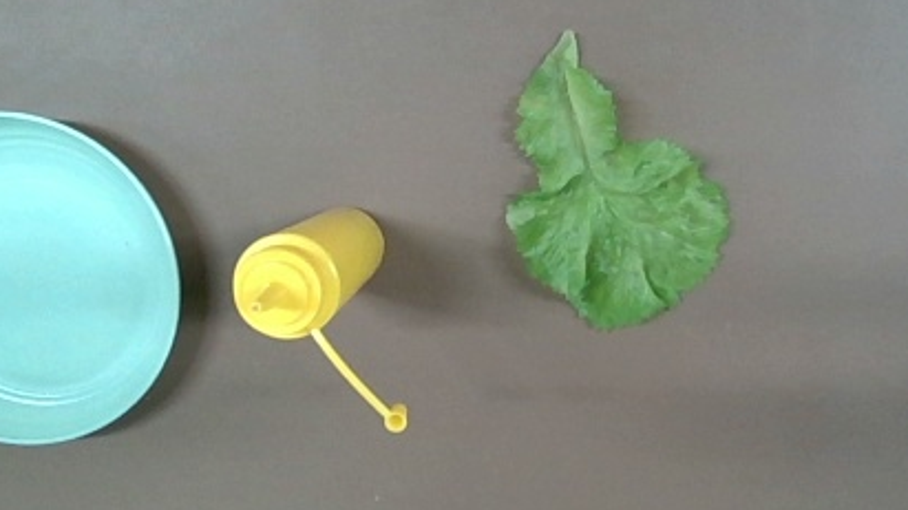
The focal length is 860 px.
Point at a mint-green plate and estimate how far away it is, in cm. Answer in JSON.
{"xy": [9, 252], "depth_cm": 51.2}
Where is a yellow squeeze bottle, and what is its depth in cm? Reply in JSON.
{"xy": [303, 270], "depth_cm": 36.6}
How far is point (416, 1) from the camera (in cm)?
49.1
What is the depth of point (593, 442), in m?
0.529
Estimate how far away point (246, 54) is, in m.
0.498
